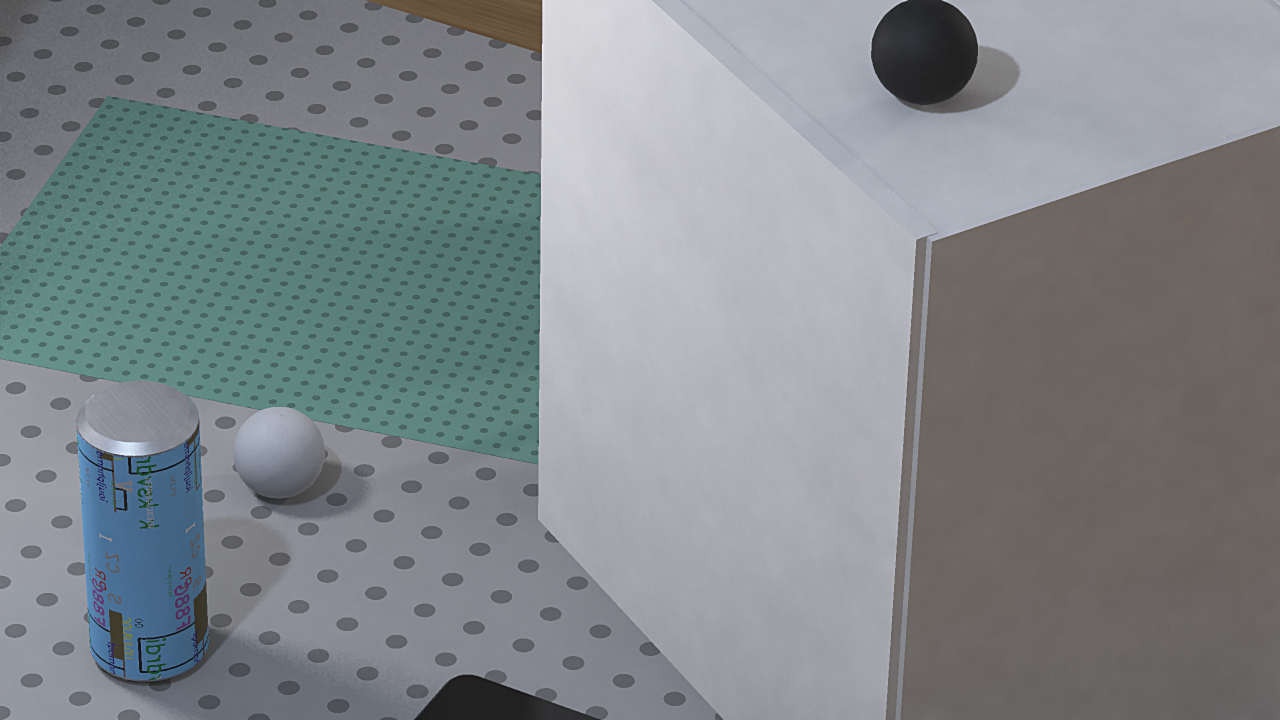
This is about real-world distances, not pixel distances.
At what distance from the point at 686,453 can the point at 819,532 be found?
0.357 ft

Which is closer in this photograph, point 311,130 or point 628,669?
point 628,669

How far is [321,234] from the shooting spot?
244.8cm

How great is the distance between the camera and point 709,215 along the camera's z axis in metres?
2.02

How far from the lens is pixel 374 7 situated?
8.607 ft

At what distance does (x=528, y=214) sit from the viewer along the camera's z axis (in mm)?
2466

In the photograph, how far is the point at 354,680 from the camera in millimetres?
2167

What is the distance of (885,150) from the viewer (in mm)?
1919

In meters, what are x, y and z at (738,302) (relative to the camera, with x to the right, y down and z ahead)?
(0.041, -0.024, 2.017)

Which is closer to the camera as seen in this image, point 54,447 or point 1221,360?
point 1221,360

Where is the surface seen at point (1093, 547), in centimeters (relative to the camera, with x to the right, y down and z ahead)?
(18.8, 7.8, 201.7)

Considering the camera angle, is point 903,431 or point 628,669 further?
point 628,669

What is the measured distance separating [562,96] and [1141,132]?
29.2 cm

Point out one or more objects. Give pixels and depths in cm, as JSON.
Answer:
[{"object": "ball", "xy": [924, 51], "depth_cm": 191.8}]

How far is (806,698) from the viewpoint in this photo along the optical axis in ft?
6.79

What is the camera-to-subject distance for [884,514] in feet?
6.43

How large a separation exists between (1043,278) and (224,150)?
0.71 meters

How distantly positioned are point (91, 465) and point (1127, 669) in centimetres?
45.3
